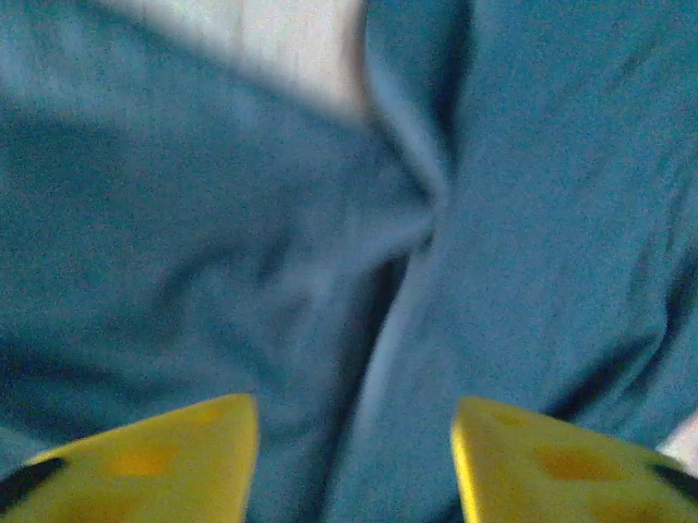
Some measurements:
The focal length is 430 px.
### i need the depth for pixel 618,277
268 mm

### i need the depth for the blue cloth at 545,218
225 mm

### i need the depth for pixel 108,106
132 mm

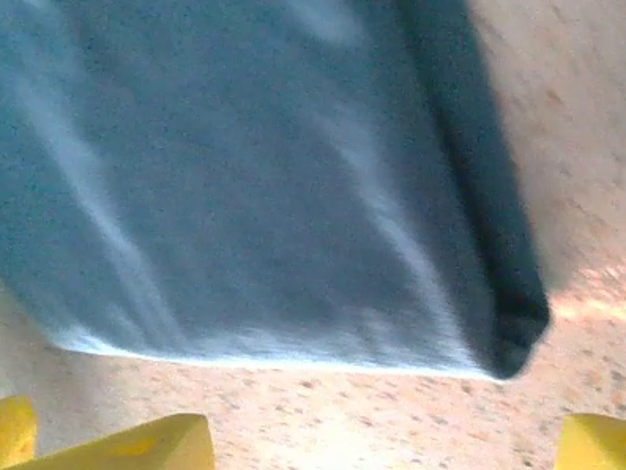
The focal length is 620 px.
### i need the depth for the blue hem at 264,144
148 mm

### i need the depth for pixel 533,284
139 mm

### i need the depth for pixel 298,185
146 mm

